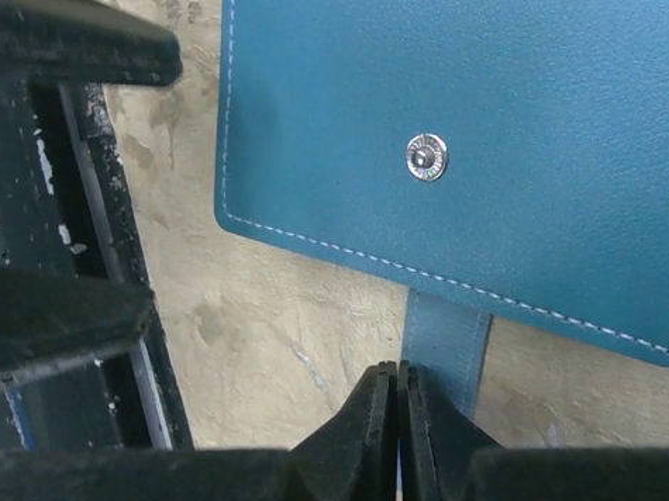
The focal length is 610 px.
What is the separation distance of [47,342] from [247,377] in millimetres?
81

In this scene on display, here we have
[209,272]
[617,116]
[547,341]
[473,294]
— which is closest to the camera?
[617,116]

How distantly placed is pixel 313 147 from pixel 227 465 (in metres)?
0.097

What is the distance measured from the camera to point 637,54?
0.088 metres

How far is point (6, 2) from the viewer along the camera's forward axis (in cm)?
9.2

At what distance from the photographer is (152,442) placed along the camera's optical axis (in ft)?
0.802

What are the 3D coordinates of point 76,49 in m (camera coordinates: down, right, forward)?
(-0.031, -0.039, 0.098)

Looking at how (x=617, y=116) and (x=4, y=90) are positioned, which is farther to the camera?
(x=4, y=90)

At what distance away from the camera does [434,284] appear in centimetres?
11.6

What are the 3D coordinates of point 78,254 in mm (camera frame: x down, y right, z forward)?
(1, -91, 231)

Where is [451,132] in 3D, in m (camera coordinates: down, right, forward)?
(-0.021, 0.021, 0.108)

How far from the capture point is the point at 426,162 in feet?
0.368

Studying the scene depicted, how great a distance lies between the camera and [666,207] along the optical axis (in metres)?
0.089

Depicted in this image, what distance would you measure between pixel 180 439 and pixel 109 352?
10.7cm

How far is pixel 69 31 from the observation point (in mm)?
97

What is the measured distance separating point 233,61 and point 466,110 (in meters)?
0.055

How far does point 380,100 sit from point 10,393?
0.230 meters

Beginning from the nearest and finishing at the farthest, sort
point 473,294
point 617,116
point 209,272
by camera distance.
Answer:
1. point 617,116
2. point 473,294
3. point 209,272

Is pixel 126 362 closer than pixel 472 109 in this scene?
No

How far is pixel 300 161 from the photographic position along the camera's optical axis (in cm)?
12.8

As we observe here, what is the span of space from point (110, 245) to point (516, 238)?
176 millimetres

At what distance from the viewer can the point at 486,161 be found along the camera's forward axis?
0.106 metres

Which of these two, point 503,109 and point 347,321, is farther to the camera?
point 347,321
